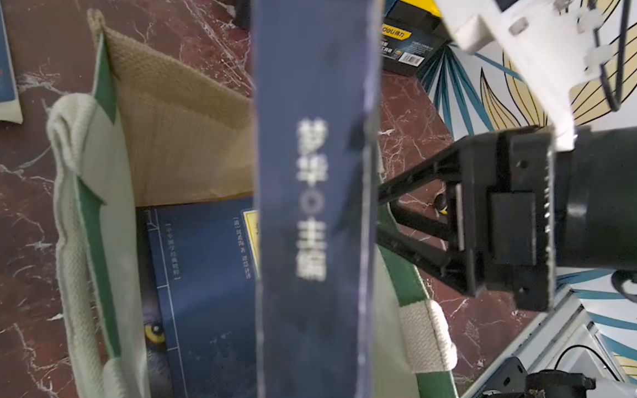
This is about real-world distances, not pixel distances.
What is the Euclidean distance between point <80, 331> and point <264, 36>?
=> It comes to 15.0 centimeters.
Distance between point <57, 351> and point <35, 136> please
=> They're about 21.2 centimeters apart.
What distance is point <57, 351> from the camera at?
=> Its depth is about 31.8 centimeters.
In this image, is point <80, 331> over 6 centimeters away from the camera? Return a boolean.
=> true
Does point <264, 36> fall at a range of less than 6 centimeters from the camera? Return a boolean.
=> true
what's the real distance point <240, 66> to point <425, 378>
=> Roughly 45.7 centimeters in a straight line.
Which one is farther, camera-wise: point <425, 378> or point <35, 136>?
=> Point <35, 136> is the farther one.
